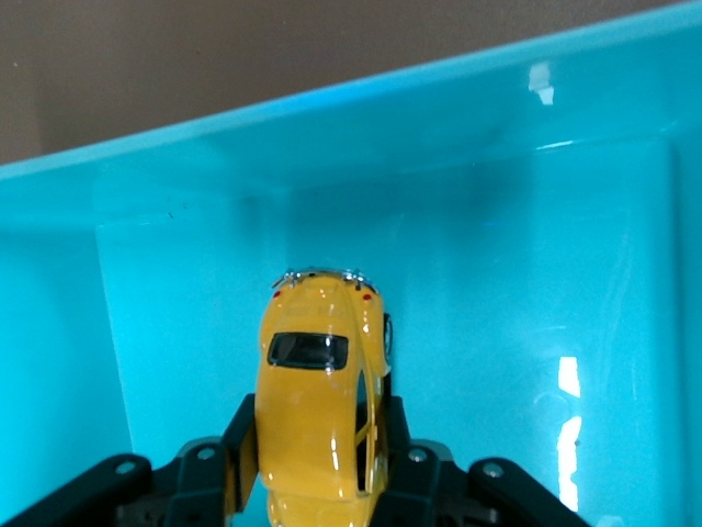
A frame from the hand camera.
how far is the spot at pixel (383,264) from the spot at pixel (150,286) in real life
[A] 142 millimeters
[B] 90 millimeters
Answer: A
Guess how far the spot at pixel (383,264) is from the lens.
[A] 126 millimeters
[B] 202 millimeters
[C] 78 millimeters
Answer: B
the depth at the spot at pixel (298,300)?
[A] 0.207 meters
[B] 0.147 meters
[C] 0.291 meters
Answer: B
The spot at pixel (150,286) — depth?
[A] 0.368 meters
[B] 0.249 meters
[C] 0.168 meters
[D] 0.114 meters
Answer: B
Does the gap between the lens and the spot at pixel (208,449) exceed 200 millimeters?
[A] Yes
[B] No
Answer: B
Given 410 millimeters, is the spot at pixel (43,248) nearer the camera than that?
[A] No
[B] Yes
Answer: B
